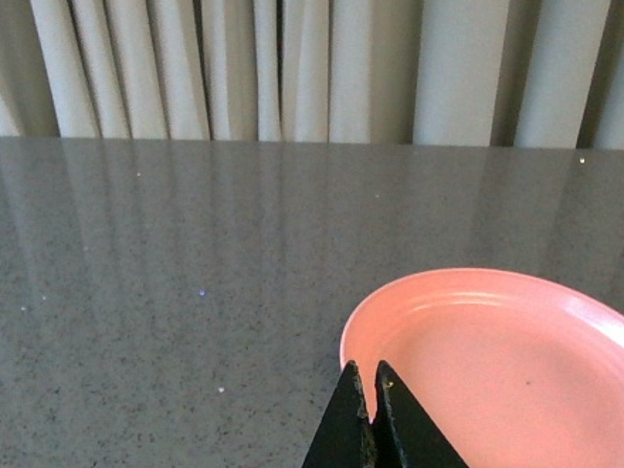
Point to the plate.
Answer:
(589, 386)
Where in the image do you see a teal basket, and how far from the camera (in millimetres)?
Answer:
I can't find the teal basket in this picture.
